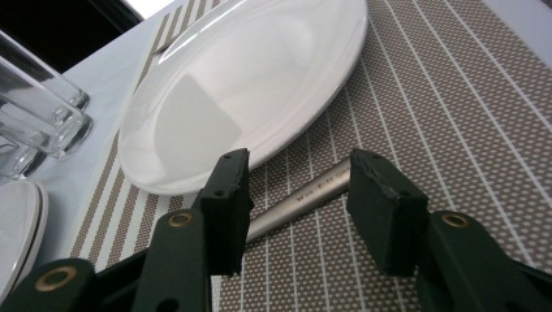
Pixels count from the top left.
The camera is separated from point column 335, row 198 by 125 millimetres.
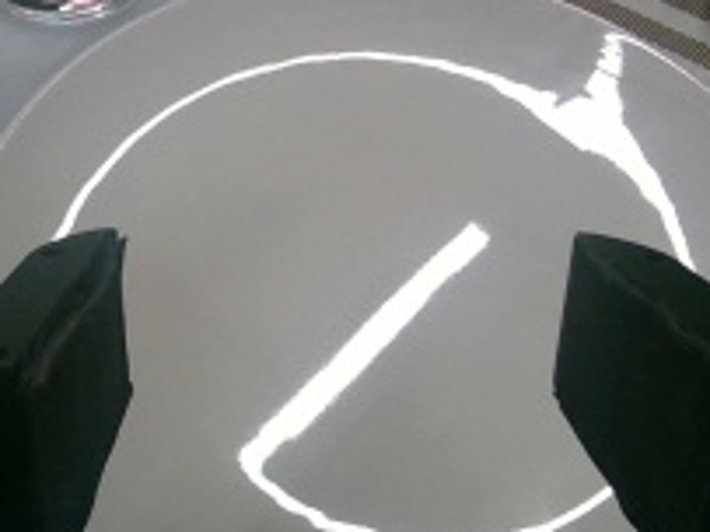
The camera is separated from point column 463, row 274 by 198 millimetres.
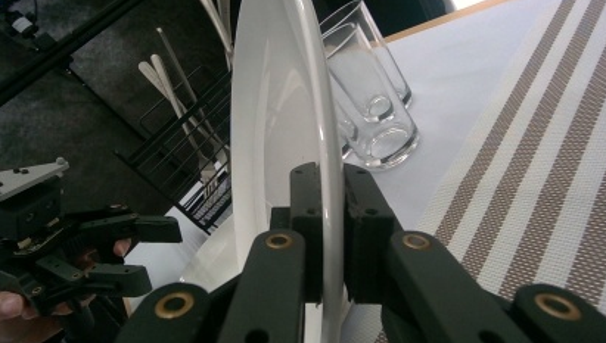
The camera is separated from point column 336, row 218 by 81 millimetres.
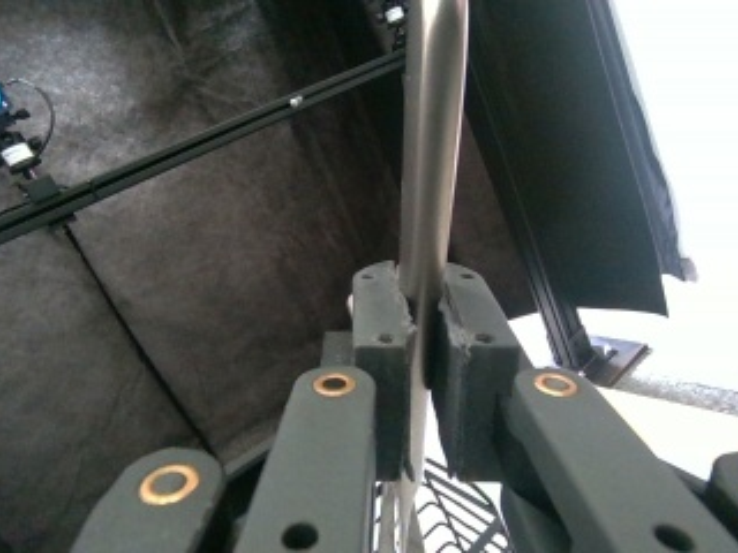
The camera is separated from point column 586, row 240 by 1346 millimetres.
